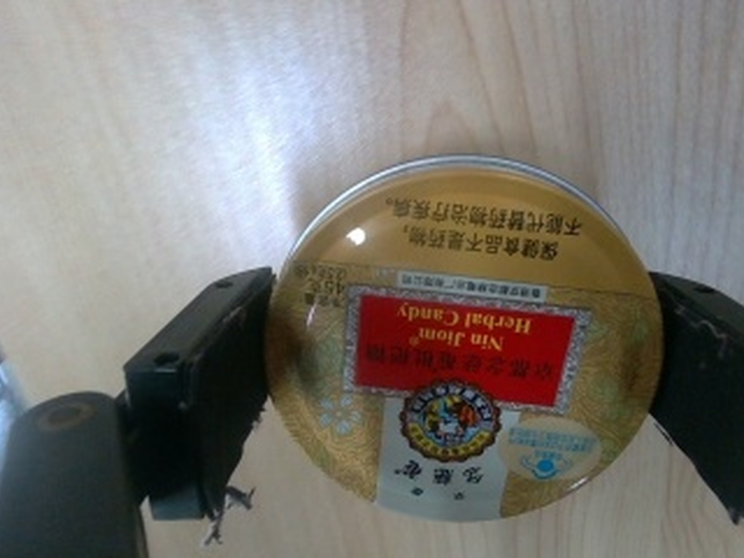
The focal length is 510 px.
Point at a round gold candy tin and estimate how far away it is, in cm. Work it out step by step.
Pixel: (463, 322)
Edge pixels: (268, 338), (661, 338)
Apparent size = 661 - 268 = 393 px
Real size ~ 6.4 cm
Distance = focal length * real size / apparent size = 510 * 6.4 / 393 = 8.3 cm
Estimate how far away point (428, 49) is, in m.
0.100
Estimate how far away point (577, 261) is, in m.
0.076
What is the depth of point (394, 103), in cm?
10.5
